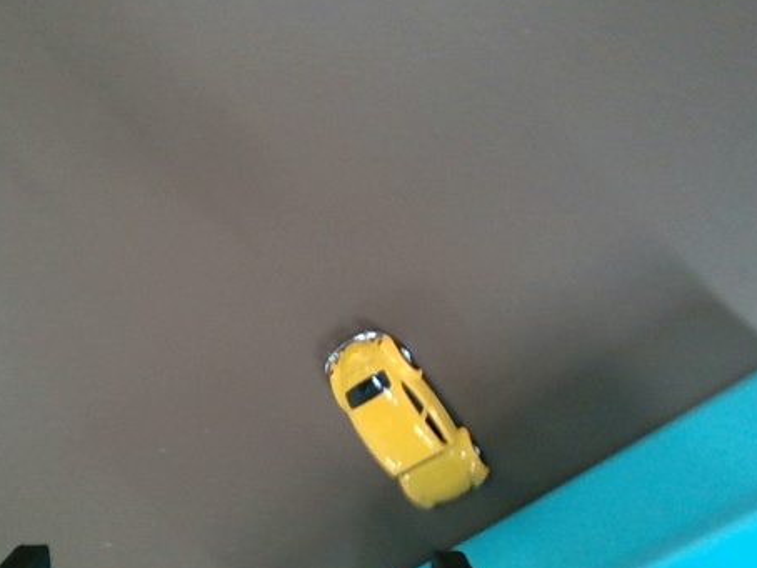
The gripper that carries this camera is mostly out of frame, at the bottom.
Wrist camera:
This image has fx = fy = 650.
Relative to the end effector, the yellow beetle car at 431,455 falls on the right.
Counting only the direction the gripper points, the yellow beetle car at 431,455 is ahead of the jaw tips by 17.9cm.
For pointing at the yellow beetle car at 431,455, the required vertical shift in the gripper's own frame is down.
